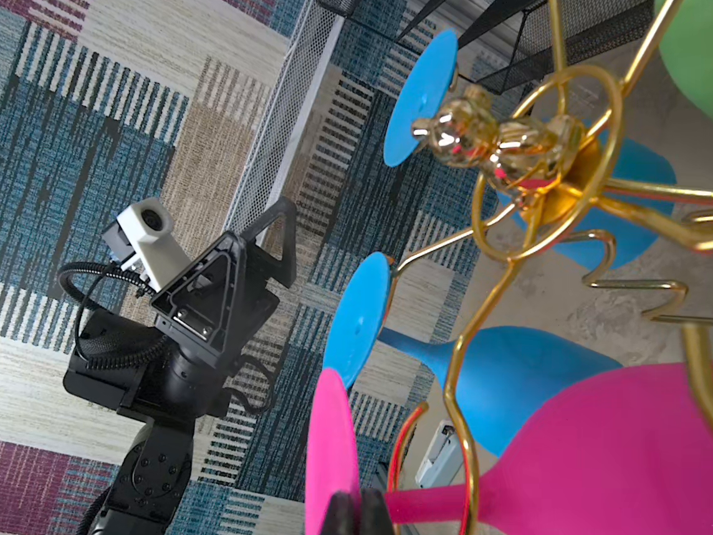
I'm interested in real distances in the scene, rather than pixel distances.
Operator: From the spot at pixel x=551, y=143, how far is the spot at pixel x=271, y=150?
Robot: 0.521 m
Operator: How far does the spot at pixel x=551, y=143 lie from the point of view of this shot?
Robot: 0.135 m
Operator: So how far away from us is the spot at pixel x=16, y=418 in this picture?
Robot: 0.609 m
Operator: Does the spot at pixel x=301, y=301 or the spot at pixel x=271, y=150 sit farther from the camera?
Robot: the spot at pixel x=301, y=301
